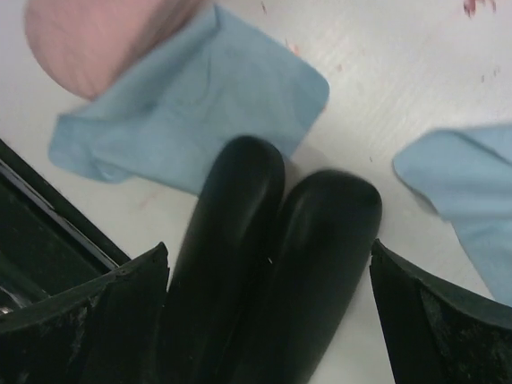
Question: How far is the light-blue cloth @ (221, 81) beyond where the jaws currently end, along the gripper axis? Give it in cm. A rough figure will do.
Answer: Approx. 10 centimetres

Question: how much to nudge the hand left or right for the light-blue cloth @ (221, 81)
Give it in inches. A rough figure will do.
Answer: Left 1 inch

